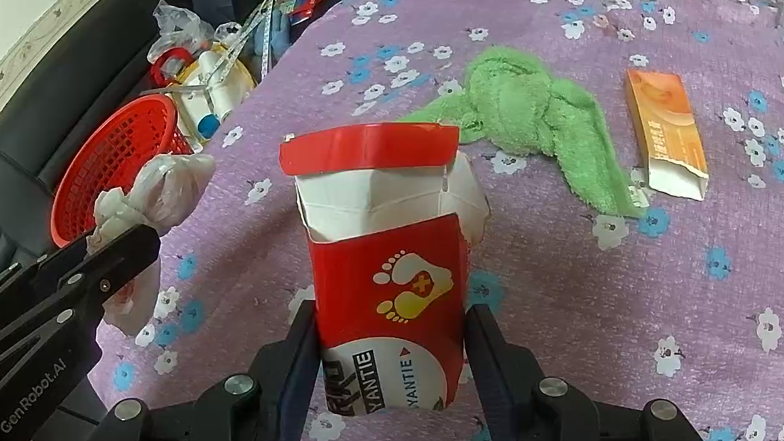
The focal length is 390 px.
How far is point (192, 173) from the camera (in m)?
0.160
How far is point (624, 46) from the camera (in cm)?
28.7
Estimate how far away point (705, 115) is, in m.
0.229
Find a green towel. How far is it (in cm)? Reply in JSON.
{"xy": [512, 101], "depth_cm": 21.7}
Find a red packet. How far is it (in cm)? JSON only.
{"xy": [393, 206], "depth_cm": 10.3}
